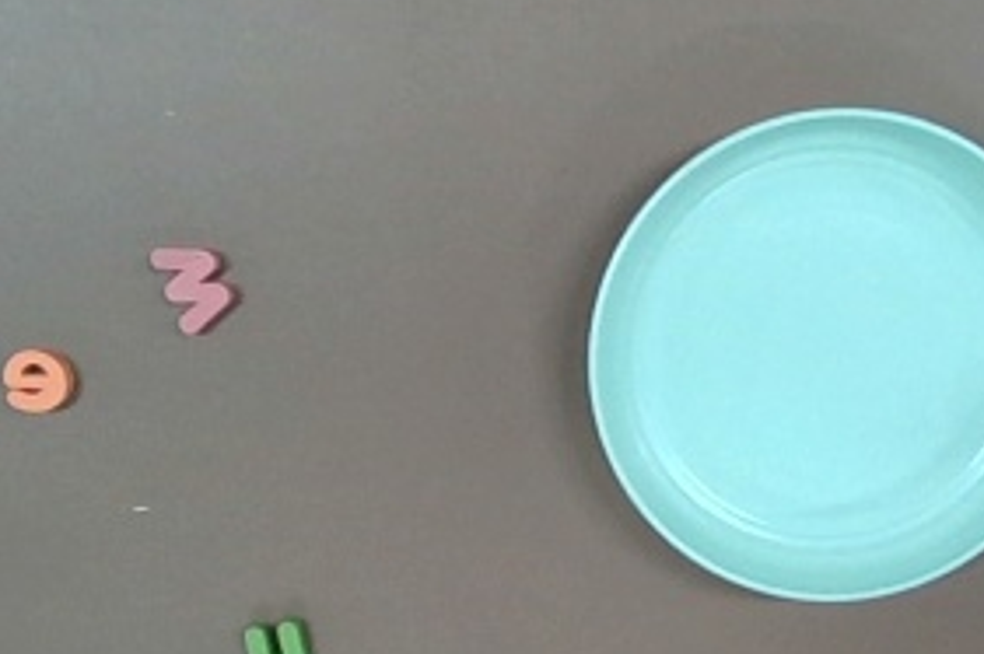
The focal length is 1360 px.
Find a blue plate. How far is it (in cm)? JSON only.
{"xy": [835, 323], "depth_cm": 55.6}
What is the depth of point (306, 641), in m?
0.58
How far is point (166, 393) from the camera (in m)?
0.56
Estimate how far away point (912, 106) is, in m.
0.54
